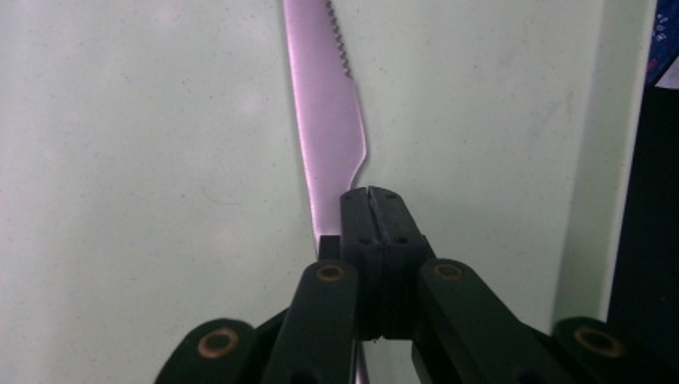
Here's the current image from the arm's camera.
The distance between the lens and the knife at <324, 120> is 11.6 cm.
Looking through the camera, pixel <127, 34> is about 11.9 cm away.
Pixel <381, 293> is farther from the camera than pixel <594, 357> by 2.3 cm.
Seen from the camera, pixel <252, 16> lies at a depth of 11.9 cm.
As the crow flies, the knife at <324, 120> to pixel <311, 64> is 2.0 cm.
